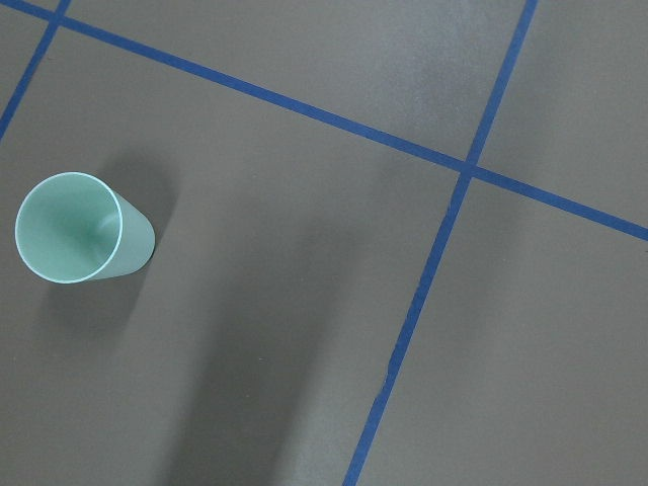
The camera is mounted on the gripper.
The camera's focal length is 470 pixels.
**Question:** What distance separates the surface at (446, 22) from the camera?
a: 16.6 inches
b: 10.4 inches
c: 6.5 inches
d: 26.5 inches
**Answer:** a

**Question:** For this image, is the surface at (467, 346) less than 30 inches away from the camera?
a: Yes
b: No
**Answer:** a

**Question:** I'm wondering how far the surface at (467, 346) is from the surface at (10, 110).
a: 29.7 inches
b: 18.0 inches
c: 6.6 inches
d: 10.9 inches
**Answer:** b

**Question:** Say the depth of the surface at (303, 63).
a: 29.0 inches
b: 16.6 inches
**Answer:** b

